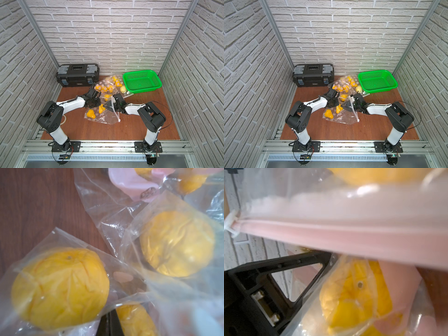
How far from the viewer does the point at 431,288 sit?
0.09 meters

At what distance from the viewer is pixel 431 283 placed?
0.09m

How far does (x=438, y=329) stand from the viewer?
0.09 meters

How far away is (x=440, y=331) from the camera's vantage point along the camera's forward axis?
0.09 metres

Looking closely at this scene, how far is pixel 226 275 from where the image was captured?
0.11 meters

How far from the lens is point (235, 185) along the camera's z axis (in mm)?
526

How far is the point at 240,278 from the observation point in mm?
114
